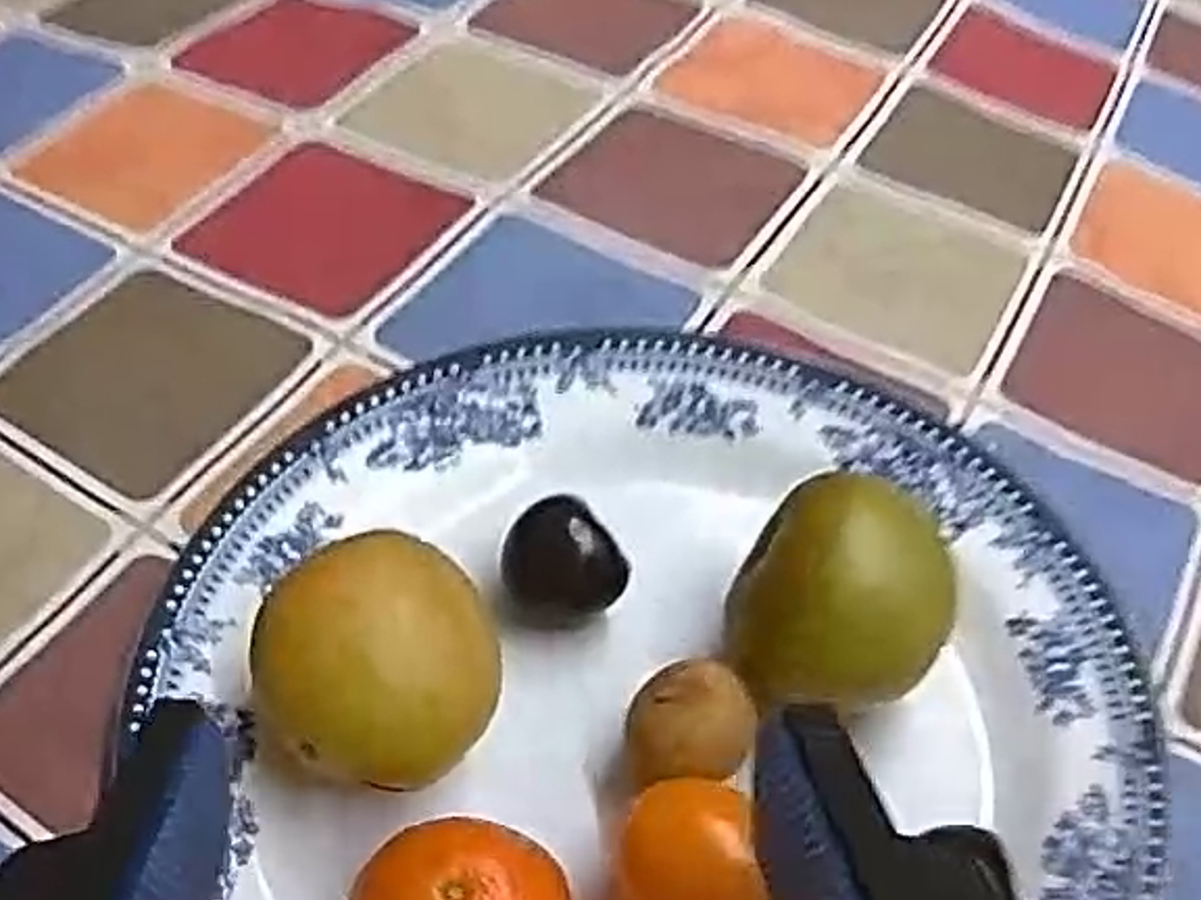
What does the yellow-green round fruit at pixel column 372, row 642 measure across? In centimeters, please.
=> 4.6
